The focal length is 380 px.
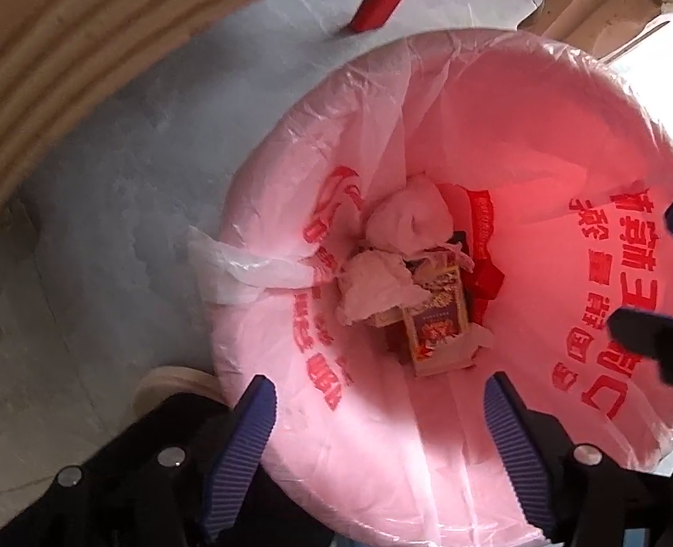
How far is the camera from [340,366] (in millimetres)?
256

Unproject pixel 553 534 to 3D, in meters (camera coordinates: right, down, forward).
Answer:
(0.042, 0.052, 0.054)

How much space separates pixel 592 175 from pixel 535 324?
14.1 centimetres

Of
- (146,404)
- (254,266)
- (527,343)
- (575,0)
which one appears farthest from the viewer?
(146,404)

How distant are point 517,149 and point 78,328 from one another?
54.1 centimetres

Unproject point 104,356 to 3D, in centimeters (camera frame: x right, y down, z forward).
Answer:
(-31.2, 10.6, 43.6)

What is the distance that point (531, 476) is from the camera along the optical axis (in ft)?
0.231

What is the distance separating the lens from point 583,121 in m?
0.159

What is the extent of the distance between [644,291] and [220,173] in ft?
1.348

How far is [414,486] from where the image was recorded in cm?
18.4

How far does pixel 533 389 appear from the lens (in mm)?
248

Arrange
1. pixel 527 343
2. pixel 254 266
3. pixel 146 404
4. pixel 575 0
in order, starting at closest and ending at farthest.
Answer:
1. pixel 254 266
2. pixel 575 0
3. pixel 527 343
4. pixel 146 404

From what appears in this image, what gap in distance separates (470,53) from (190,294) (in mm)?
381

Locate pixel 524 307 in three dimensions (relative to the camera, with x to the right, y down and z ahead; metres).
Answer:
(0.161, 0.029, 0.300)

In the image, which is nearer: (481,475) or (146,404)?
(481,475)

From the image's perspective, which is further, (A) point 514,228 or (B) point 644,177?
(A) point 514,228

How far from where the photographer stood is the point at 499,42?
0.419 ft

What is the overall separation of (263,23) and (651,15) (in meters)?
0.414

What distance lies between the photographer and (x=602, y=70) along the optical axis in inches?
4.89

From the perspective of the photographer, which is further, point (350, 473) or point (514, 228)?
point (514, 228)

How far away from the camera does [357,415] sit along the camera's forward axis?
0.225 m

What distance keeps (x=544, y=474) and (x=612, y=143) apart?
0.579 feet

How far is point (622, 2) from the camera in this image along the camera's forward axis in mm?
134
